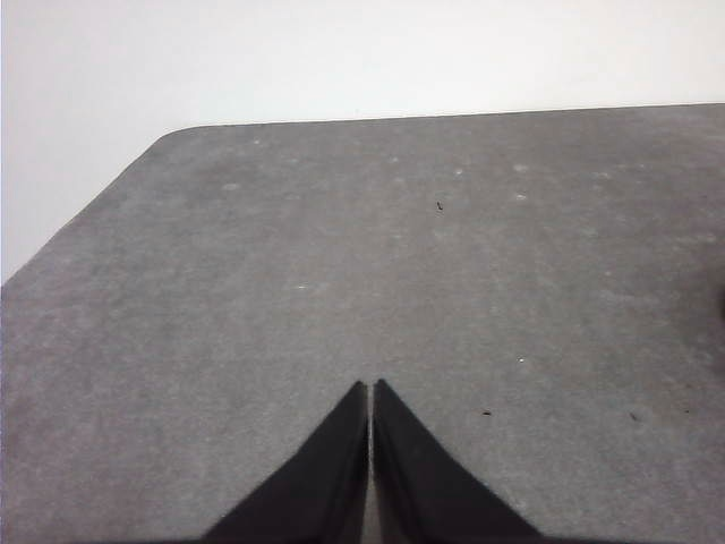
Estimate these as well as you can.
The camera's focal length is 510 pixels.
**From the camera's point of view, is the point at (x=13, y=145) or the desk at pixel (x=453, y=261) farther away?
A) the point at (x=13, y=145)
B) the desk at pixel (x=453, y=261)**
A

**I'd like the distance from the camera to the point at (x=451, y=143).
A) 609 mm
B) 920 mm**
A

**which of the point at (x=300, y=230) and the point at (x=85, y=30) does the camera see from farther away
A) the point at (x=85, y=30)
B) the point at (x=300, y=230)**
A

